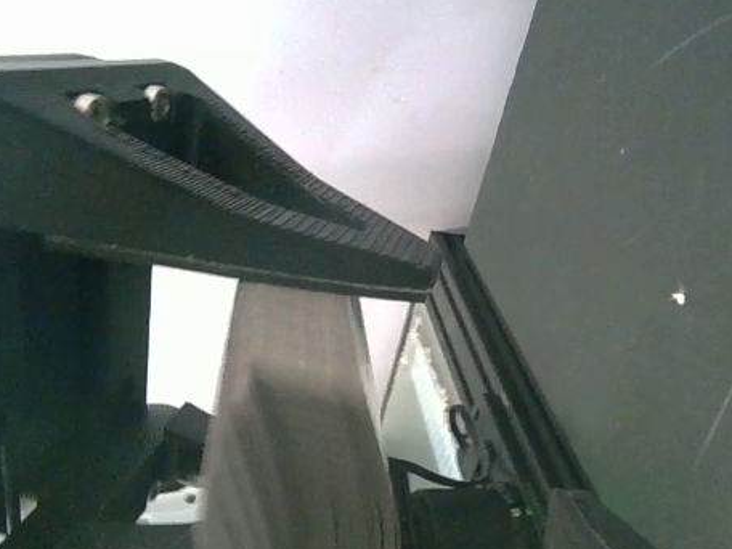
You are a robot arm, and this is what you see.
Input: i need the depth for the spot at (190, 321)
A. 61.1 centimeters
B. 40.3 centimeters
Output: A.
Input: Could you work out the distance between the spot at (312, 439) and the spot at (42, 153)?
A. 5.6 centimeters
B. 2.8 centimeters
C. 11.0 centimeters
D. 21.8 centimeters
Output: A.
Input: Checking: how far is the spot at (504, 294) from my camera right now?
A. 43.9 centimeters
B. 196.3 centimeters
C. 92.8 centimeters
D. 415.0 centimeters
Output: A.
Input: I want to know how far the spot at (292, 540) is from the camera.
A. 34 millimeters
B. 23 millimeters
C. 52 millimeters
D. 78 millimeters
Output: D.
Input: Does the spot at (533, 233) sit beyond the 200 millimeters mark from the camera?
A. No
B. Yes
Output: B.
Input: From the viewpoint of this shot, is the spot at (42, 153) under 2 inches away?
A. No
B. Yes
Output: A.
